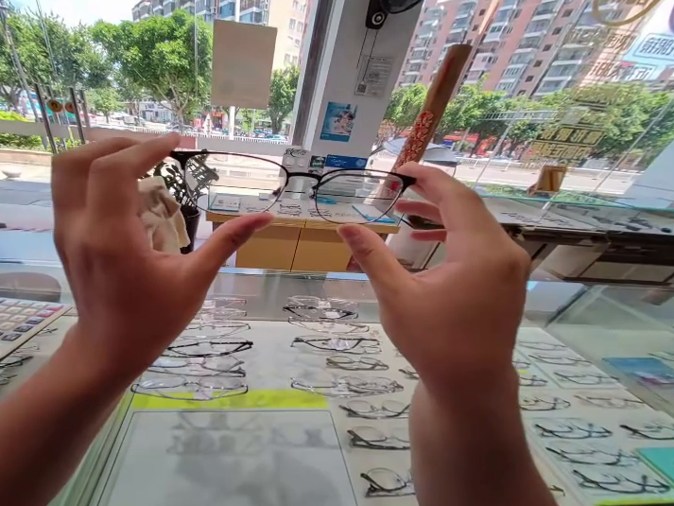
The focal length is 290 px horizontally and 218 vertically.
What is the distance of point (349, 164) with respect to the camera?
2.146 m

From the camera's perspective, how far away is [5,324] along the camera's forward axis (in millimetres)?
344

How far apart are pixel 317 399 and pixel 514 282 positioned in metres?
0.590

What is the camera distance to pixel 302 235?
193.3cm

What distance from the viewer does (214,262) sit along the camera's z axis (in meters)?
0.156

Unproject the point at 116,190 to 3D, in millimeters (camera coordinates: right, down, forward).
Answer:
(-94, -36, 108)

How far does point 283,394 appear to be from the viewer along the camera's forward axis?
1.963 ft

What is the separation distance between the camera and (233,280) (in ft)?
7.194

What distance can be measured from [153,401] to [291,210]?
1576 mm

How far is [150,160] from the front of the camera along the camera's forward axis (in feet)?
0.394

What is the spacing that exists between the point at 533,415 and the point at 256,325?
25.05 inches

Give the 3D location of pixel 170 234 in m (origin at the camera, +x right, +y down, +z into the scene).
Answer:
(-0.106, -0.016, 0.170)

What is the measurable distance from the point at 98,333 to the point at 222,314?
405 mm

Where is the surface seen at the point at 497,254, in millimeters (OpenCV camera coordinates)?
(71, 0, 157)

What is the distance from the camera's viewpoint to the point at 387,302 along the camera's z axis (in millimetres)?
175

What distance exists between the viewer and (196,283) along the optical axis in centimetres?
15.3
